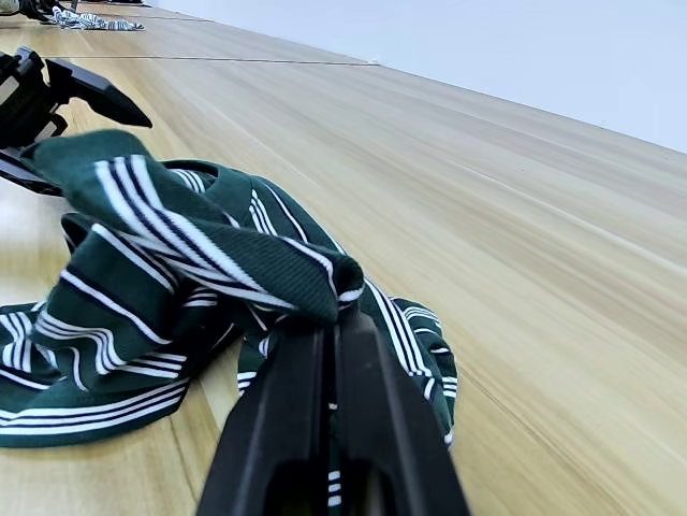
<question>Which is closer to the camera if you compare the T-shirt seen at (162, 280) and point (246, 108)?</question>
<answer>The T-shirt seen at (162, 280)</answer>
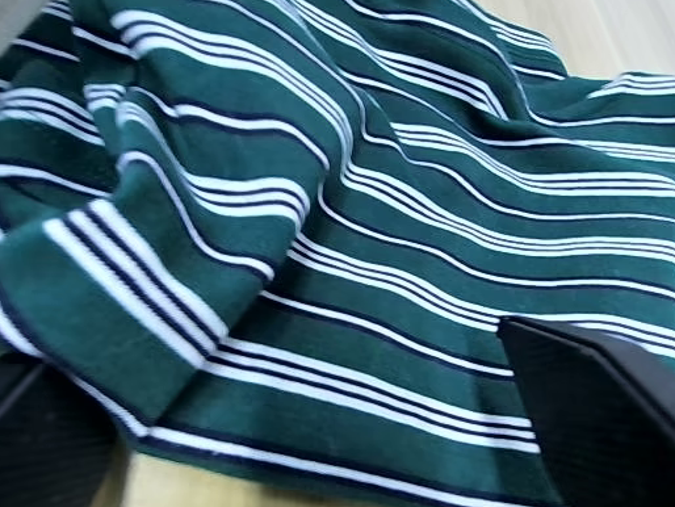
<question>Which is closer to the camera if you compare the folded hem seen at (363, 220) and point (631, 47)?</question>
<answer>The folded hem seen at (363, 220)</answer>
